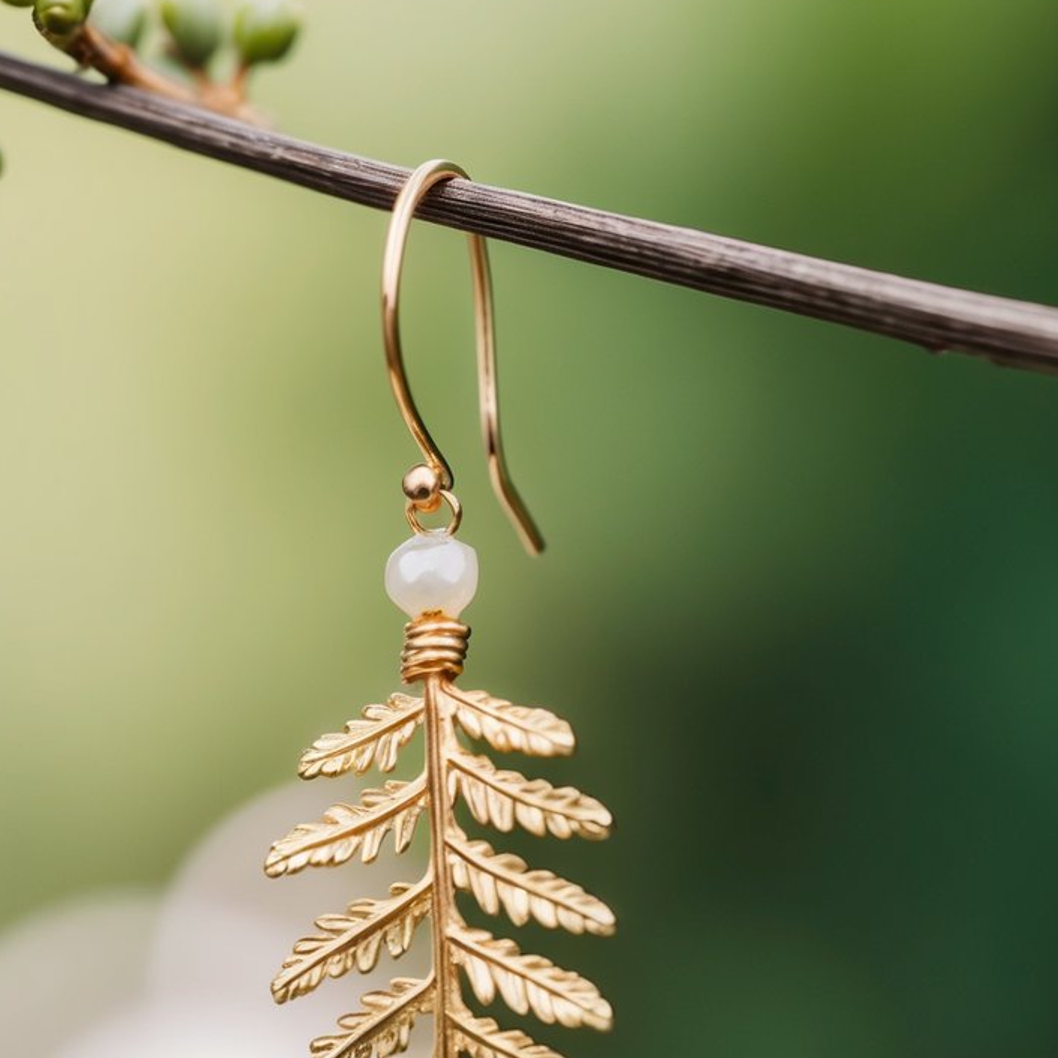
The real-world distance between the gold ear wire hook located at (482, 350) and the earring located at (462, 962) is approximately 3.3 centimetres.
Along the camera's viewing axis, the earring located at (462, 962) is 9.1 centimetres out.
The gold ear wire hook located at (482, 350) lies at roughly 10.6 centimetres from the camera.
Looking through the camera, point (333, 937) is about 9.0 centimetres away.
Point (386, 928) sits 9.2 centimetres from the camera.
